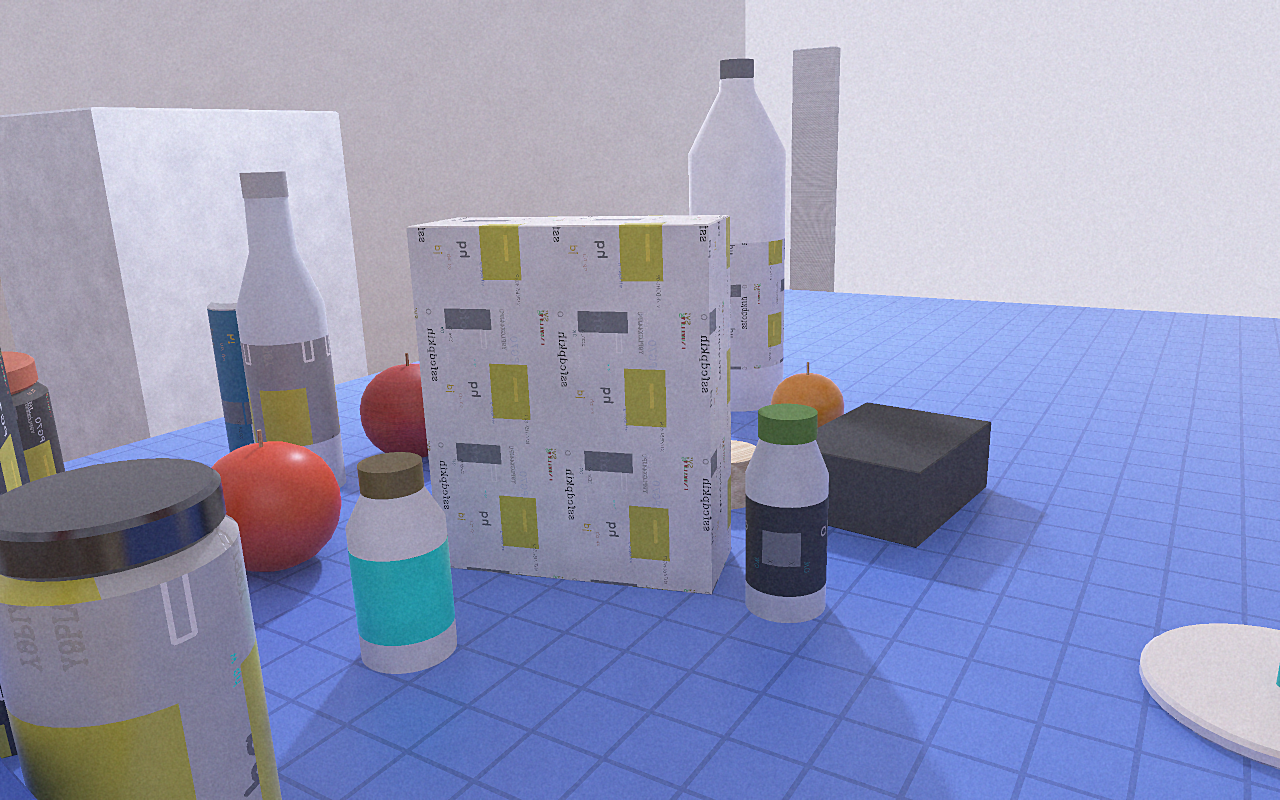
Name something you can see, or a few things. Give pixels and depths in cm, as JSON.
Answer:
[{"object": "bottle", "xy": [786, 517], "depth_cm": 45.9}]

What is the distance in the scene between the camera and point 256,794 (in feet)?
0.999

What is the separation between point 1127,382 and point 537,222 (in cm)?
68.4

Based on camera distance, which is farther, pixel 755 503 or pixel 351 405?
pixel 351 405

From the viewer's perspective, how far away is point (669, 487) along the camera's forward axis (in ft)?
1.626

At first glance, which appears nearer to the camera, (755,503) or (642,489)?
(755,503)

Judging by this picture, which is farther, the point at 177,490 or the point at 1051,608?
the point at 1051,608

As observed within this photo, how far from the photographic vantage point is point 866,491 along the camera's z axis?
568mm

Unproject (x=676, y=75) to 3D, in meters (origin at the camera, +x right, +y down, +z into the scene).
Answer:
(0.215, -1.910, 5.389)

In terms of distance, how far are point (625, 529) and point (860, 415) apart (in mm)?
231

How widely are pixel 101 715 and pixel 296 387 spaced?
0.405 meters

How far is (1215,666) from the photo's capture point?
1.347 ft

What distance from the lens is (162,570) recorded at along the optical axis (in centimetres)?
26.7

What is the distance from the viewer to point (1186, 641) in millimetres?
431

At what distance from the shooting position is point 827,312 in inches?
52.23

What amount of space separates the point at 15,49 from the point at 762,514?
3739 mm

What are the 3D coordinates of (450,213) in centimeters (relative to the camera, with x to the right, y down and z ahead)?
(-93.0, -91.5, 449.2)

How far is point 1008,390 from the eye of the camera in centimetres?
89.3
